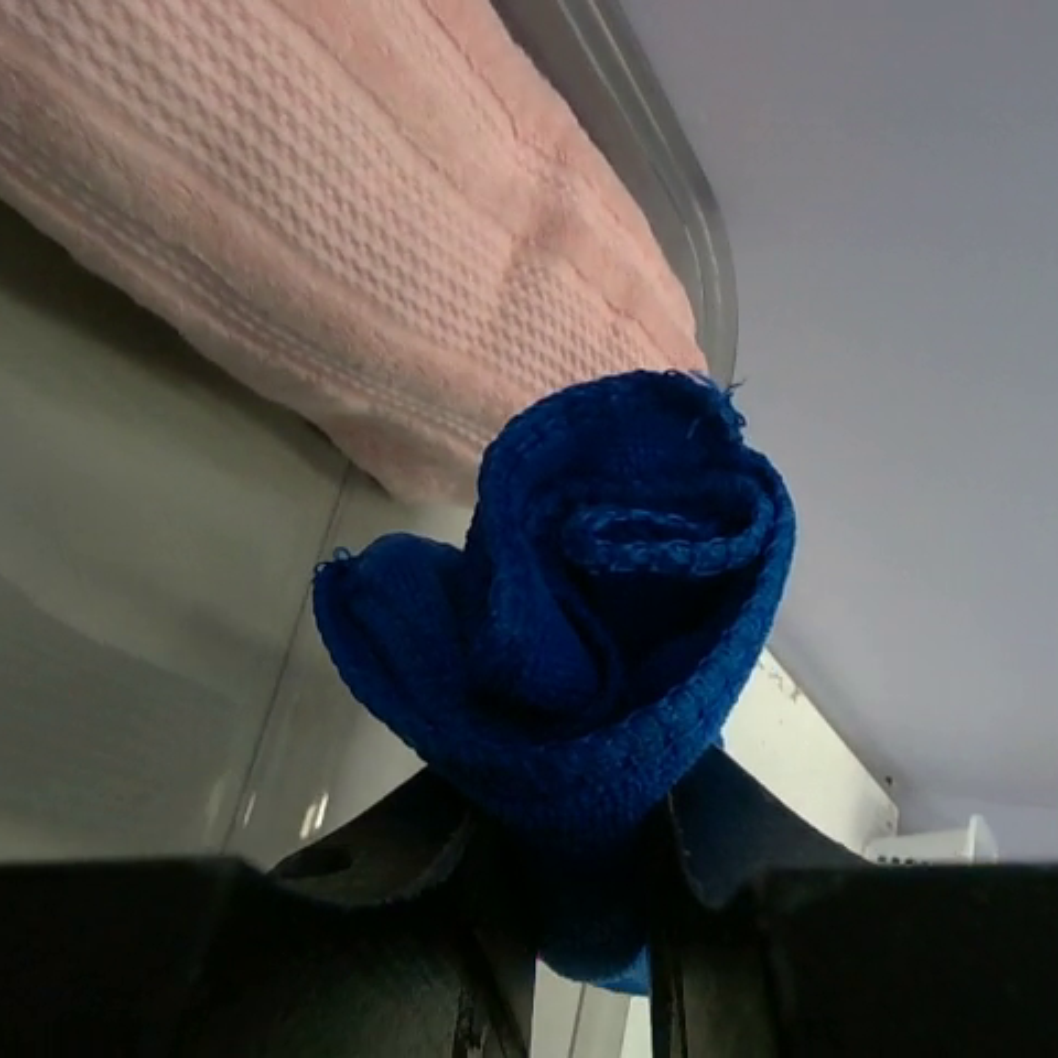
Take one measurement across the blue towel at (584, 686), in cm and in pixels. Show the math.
Real size ~ 4.6 cm
Edge pixels: (452, 782), (792, 537)
Apparent size = sqrt((792 - 452)**2 + (782 - 537)**2) = 419 px
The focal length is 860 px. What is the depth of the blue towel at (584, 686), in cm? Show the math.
Distance = focal length * real size / apparent size = 860 * 4.6 / 419 = 9.4 cm
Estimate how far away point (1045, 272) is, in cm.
26.8
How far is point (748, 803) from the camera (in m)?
0.089
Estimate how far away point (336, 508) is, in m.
0.251
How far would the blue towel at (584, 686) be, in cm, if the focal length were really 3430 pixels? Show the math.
Distance = focal length * real size / apparent size = 3430 * 4.6 / 419 = 37.7 cm
